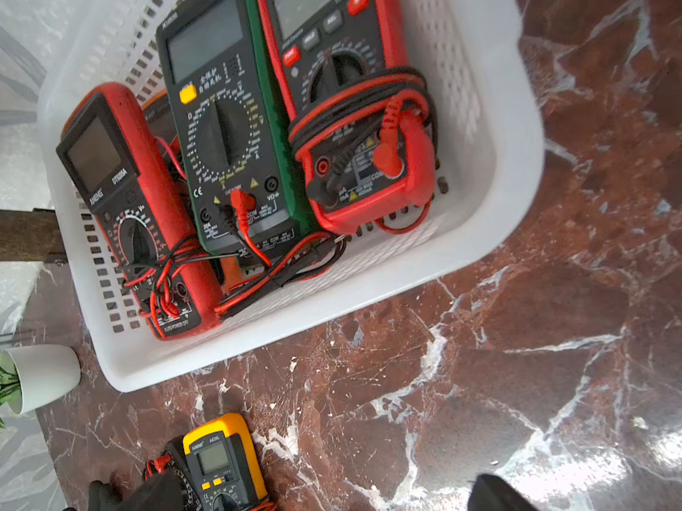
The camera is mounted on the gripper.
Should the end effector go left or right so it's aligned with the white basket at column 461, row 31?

Right

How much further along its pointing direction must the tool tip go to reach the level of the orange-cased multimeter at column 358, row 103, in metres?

0.141 metres

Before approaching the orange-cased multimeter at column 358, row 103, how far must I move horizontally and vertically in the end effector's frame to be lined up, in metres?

Right 0.017 metres / up 0.094 metres

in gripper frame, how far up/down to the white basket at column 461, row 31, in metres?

Up 0.114 metres

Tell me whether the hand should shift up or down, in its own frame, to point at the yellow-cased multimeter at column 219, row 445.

Down

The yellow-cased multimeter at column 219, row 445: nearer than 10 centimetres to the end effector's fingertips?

No

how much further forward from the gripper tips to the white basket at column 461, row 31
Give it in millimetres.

86 millimetres

